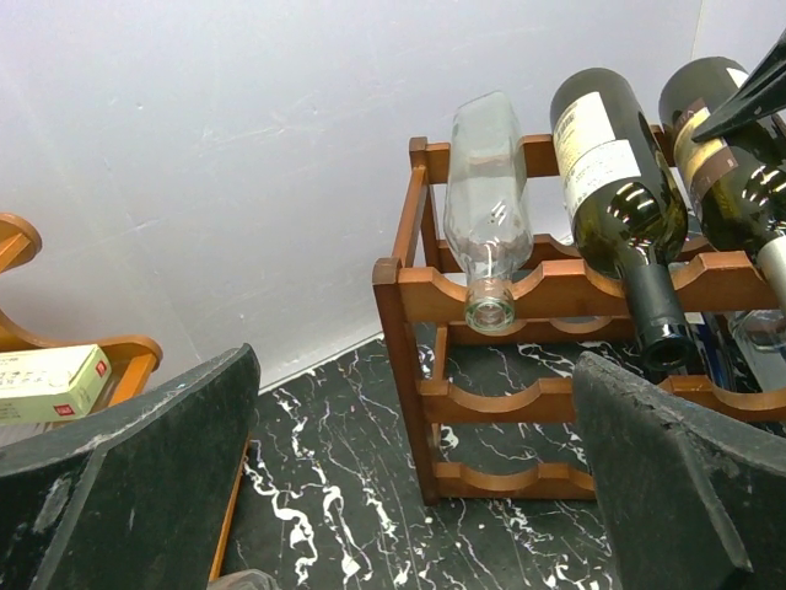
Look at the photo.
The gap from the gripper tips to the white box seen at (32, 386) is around 16.2 in.
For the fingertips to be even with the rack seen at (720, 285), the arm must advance 5.1 in.
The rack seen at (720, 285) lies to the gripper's right.
